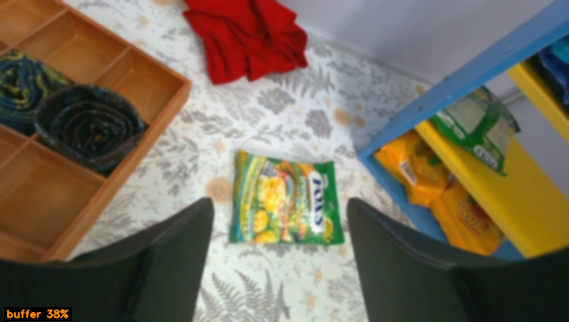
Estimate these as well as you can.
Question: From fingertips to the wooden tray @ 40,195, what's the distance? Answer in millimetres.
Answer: My estimate: 318 millimetres.

